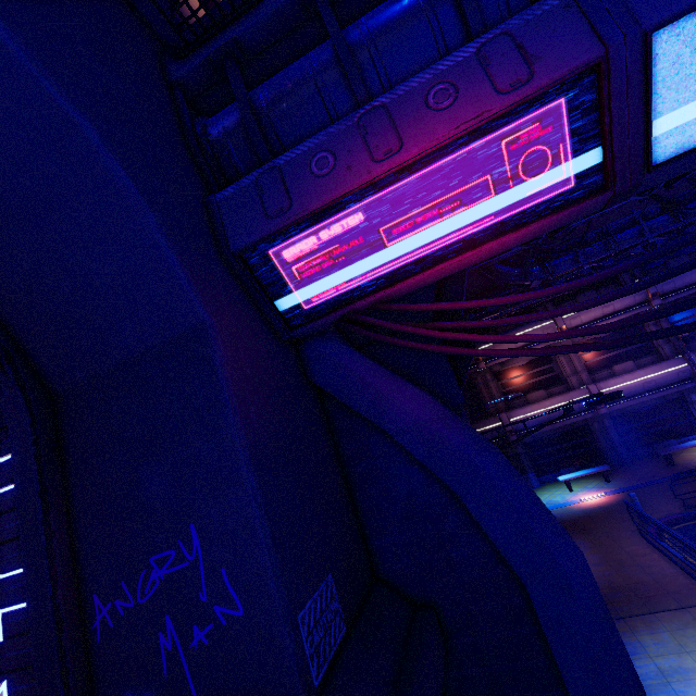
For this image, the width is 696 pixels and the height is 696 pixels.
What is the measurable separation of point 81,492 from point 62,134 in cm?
391

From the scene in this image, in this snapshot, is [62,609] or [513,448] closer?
[62,609]

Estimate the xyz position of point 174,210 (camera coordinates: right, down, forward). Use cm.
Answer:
(-203, -161, 407)

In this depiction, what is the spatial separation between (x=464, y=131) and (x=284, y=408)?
3.97m

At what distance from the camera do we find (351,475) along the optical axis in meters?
5.68

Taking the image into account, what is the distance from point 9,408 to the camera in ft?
14.0

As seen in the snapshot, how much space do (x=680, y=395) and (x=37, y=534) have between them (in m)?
27.0

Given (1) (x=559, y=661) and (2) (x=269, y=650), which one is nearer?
(2) (x=269, y=650)

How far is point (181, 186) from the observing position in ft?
14.5

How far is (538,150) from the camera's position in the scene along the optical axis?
4086mm

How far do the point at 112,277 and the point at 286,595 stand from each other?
3.82 metres

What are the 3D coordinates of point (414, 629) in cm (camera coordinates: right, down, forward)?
(88, 371, 460)

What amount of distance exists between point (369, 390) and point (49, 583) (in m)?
4.37

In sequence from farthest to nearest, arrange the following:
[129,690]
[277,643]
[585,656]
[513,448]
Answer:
[513,448] > [585,656] > [129,690] > [277,643]

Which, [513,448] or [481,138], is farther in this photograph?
[513,448]

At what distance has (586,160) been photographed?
4.15 meters

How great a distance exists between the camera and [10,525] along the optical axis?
4.41 metres

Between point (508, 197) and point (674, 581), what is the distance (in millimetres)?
12093

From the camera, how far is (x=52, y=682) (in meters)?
3.61

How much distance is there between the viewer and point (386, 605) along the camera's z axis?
15.9 feet

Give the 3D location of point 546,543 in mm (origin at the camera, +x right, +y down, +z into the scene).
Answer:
(2564, 2522, 4496)

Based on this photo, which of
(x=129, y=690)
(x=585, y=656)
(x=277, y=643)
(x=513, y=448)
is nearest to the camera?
(x=277, y=643)

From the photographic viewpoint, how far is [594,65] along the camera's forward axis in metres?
3.65
